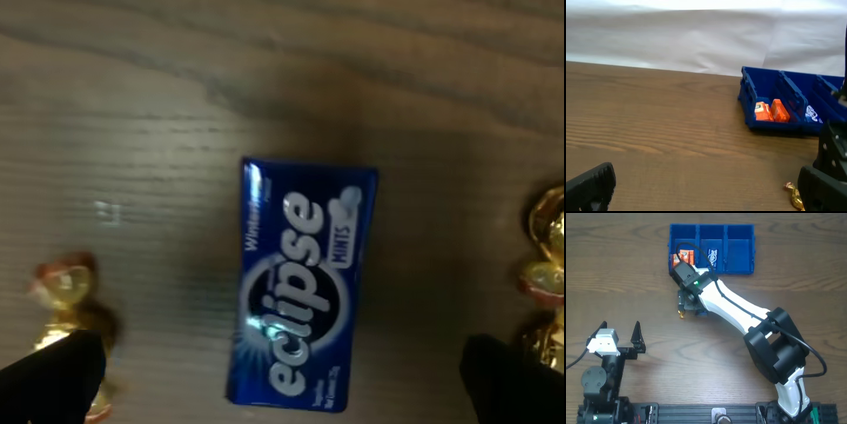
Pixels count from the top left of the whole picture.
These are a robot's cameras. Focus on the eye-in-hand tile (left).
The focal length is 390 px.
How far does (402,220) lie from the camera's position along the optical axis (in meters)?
0.129

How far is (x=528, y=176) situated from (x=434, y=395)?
84 millimetres

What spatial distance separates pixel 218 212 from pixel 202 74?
0.045 m

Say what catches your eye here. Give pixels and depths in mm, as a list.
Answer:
- blue mint pack (301, 299): 107 mm

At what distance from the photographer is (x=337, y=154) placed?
0.127 metres

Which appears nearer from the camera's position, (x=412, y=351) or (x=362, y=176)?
(x=362, y=176)

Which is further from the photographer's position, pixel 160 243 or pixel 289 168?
pixel 160 243

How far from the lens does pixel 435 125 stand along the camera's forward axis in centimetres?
12.5

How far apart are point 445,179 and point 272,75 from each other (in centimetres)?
6.6

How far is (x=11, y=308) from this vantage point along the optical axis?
0.137 meters

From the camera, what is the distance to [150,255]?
133 millimetres

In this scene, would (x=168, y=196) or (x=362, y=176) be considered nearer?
(x=362, y=176)

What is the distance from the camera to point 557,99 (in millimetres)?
123

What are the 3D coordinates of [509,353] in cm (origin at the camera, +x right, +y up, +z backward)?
(4.9, -3.1, -8.2)

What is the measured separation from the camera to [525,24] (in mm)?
120

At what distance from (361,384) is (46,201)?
127 millimetres

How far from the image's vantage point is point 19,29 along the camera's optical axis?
0.402 feet

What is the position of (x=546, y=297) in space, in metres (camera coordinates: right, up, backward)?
(0.087, -0.028, -0.123)
